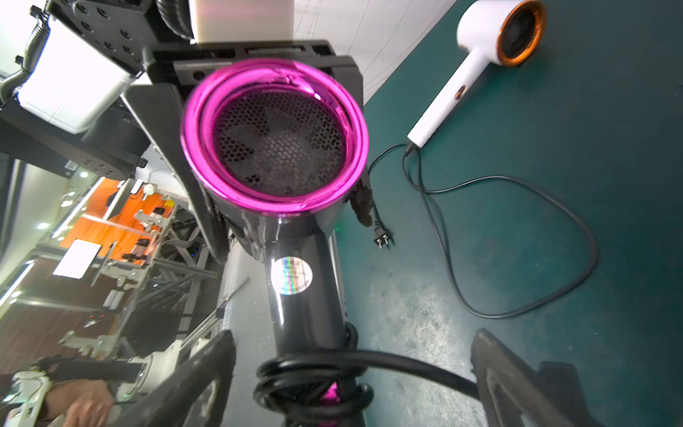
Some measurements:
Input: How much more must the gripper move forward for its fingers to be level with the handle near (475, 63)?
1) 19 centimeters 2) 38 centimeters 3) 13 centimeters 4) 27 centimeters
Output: 2
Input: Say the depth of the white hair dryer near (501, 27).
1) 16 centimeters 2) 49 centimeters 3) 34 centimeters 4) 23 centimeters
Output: 3
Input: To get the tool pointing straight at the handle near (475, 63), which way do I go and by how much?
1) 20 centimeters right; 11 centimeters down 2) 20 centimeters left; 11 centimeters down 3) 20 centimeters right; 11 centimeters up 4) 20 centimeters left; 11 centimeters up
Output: 3
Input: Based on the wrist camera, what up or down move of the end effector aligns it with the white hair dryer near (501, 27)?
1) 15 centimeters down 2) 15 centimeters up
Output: 2
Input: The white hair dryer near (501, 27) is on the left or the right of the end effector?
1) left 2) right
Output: 2
